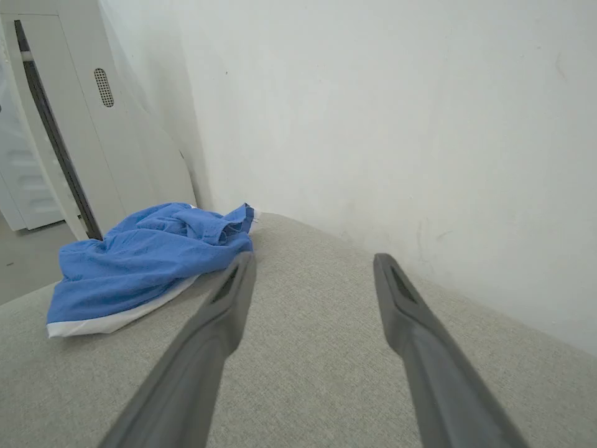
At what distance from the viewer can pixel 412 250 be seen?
508 millimetres

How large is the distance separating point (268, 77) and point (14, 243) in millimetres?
1418

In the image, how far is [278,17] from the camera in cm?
57.0

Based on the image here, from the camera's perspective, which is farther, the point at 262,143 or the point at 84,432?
the point at 262,143

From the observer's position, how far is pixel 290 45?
569mm

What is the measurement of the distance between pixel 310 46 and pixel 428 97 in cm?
23.7

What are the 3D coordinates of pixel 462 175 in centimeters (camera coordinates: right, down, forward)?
(22.4, -6.6, 40.6)

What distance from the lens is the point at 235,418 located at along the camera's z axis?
19.3 cm

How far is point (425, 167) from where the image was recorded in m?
0.444

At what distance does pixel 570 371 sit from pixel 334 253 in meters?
0.263

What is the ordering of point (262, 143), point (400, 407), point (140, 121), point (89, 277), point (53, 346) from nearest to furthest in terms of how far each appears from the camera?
1. point (400, 407)
2. point (53, 346)
3. point (89, 277)
4. point (262, 143)
5. point (140, 121)

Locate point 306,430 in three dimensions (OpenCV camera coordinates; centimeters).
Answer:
(0.5, 13.0, 18.2)

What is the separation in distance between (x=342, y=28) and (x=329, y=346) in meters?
0.465

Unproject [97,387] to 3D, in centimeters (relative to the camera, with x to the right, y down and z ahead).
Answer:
(-15.3, 12.4, 22.9)

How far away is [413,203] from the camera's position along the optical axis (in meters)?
0.478

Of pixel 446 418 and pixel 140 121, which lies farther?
pixel 140 121

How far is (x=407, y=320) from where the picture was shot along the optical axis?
80 mm

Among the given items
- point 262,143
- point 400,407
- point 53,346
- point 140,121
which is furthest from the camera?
point 140,121

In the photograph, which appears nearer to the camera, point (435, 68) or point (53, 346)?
point (53, 346)

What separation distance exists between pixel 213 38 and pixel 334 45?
1.243ft

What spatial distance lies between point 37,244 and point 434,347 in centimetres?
169.9

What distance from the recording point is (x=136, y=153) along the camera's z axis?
0.870 meters

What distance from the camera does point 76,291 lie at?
30.4 cm
